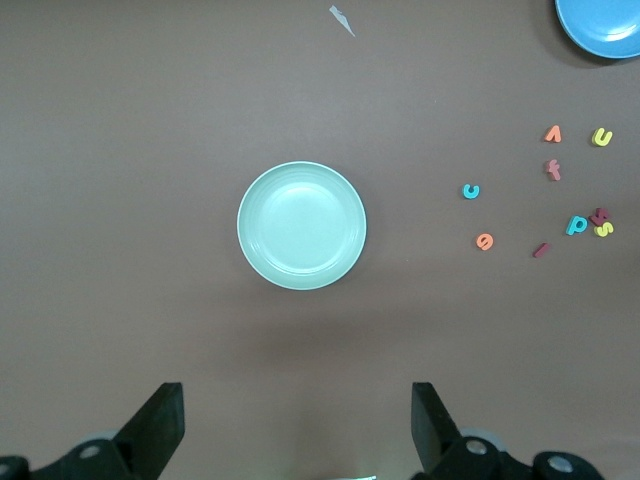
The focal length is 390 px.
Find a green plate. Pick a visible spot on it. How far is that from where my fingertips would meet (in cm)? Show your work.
Where the fingertips would meet: pixel (298, 390), depth ≈ 16.4 cm
Green plate: pixel (301, 214), depth ≈ 60.6 cm
Ahead = object depth - fingertip depth = 60.6 - 16.4 = 44.2 cm
Right of the fingertips ≈ -2.3 cm
Down from the fingertips ≈ -10.9 cm
Distance = sqrt(ahead^2 + right^2 + down^2) = sqrt(44.2^2 + (-2.3)^2 + (-10.9)^2) = 45.6 cm
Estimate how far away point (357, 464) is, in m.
0.682
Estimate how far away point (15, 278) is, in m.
0.630
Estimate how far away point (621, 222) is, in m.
0.617
